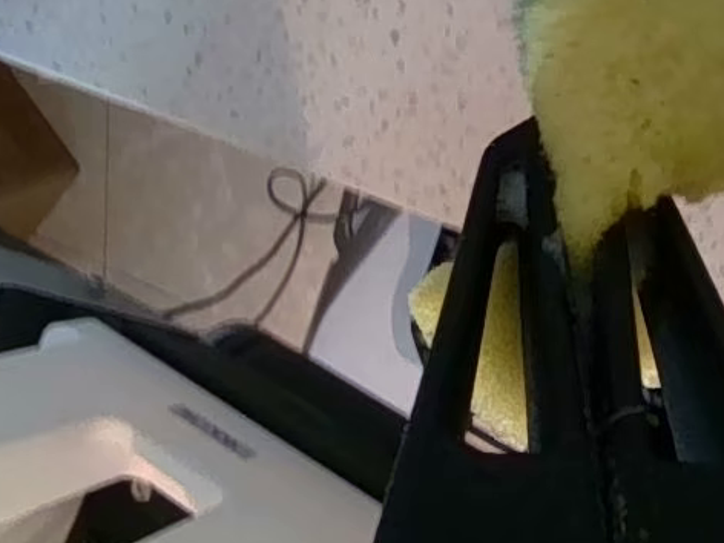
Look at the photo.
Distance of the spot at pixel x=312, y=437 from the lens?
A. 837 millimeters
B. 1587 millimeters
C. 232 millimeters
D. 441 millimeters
D.
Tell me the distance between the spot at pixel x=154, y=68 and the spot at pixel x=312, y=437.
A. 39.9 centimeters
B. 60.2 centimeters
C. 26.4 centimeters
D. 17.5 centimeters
D.
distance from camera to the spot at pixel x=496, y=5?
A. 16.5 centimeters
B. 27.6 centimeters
B.
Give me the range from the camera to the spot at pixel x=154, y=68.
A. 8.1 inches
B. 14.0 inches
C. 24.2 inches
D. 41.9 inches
B.
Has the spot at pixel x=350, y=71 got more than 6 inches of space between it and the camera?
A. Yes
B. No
A.
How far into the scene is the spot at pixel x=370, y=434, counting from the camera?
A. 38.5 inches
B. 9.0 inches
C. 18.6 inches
C.
